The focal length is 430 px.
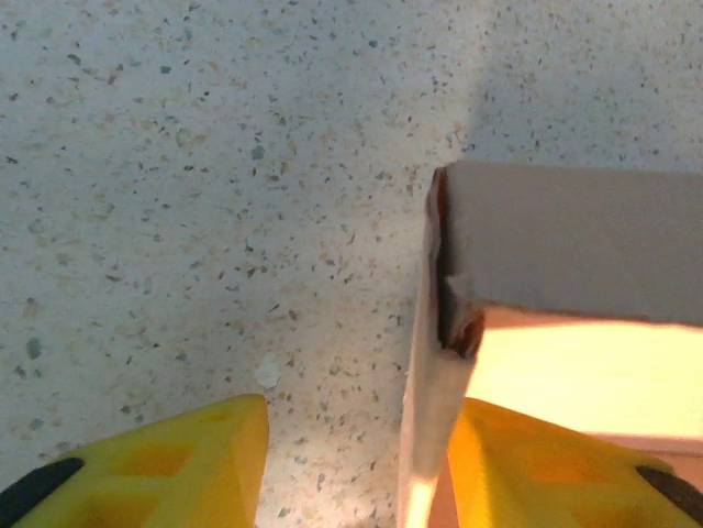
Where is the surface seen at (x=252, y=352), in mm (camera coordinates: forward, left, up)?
(131, 31, -27)

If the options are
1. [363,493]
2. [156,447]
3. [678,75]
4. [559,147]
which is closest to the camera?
[156,447]

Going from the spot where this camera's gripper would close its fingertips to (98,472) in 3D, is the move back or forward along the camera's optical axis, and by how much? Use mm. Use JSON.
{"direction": "back", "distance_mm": 32}

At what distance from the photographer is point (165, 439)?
0.07 metres

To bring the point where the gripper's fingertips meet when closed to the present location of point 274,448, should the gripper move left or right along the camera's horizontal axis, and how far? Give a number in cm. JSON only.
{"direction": "left", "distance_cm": 2.5}

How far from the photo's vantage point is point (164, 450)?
2.81 inches

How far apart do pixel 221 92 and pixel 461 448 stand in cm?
12.6

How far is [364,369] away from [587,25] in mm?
183

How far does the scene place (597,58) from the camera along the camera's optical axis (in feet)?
0.63

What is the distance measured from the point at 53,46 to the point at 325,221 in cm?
9.8

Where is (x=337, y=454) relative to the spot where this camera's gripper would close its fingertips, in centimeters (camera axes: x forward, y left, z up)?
(4.1, 0.6, -2.6)

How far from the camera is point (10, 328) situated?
115 mm

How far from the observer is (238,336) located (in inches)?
5.16

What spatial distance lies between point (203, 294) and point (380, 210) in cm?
6.5

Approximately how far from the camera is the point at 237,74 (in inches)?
5.63

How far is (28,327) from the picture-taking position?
0.381 feet

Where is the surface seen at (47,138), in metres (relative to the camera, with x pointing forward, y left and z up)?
(0.124, 0.089, 0.037)

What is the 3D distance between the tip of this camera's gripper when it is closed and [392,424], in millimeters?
52

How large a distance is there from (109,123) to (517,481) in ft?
0.46

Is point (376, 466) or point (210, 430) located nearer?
point (210, 430)

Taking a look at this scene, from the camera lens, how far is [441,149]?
0.16m

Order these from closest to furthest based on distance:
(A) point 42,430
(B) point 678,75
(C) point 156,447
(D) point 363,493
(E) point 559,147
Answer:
1. (C) point 156,447
2. (A) point 42,430
3. (D) point 363,493
4. (E) point 559,147
5. (B) point 678,75

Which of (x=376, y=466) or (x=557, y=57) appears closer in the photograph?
(x=376, y=466)

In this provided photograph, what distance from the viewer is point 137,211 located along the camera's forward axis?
12.8cm

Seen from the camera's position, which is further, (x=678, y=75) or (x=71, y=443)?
(x=678, y=75)

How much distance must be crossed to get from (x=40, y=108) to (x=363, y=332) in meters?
0.12

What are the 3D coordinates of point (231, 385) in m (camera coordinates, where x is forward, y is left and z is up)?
(0.128, 0.036, -0.037)
